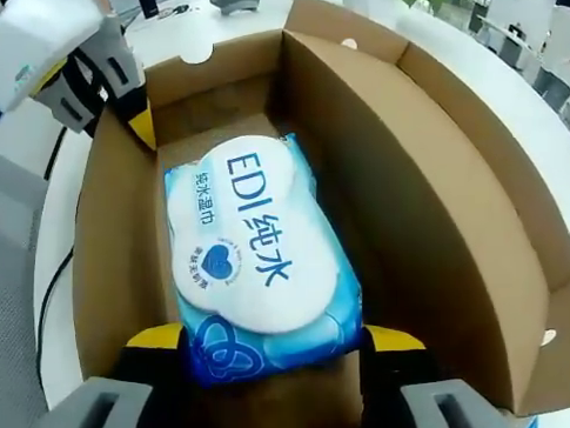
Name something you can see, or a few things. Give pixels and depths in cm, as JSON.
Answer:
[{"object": "open shoe box", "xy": [437, 178], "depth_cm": 9.3}]

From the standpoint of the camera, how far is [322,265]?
0.10 metres

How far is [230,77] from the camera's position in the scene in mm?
185

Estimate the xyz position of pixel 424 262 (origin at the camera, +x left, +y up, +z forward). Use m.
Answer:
(-0.064, -0.022, 0.099)

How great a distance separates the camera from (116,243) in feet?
0.37

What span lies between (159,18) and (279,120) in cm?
82.9

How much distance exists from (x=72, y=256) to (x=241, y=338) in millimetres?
196

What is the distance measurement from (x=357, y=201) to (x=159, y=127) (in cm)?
18.5

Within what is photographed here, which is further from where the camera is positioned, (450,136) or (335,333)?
(450,136)

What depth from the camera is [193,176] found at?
0.421ft

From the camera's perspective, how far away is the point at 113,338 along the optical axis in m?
0.08

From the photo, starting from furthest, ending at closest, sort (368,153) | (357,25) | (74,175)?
1. (74,175)
2. (357,25)
3. (368,153)

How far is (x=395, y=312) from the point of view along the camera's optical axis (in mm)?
128

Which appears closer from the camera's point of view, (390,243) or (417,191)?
(417,191)

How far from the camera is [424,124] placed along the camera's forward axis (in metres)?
0.13

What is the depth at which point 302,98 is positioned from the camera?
0.577ft

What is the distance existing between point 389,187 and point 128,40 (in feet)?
2.63

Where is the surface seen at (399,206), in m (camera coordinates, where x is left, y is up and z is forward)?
(-0.055, 0.004, 0.110)
